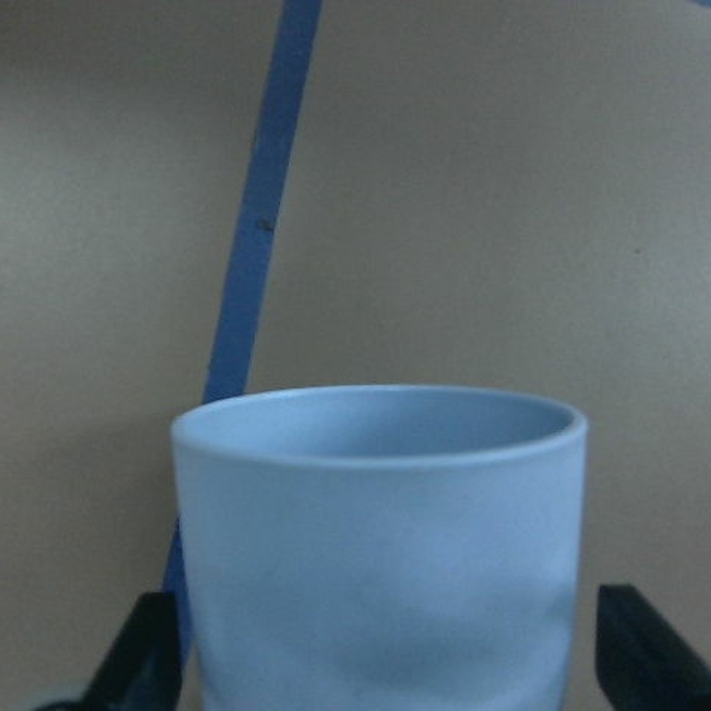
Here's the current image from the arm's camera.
- Determine the left-right offset of the cup located at (382, 548) from the fingertips. Answer in millimetres. Roughly is fine.
- left by 3 millimeters
- wrist view, how much up or down to line the jaws with the cup located at (382, 548)?
1: down by 32 millimeters
2: up by 32 millimeters
- 2: up by 32 millimeters
- How far does the cup located at (382, 548) lie from the point of view of this shot?
1: 43 millimeters
2: 111 millimeters
3: 69 millimeters
4: 26 millimeters
- 2: 111 millimeters
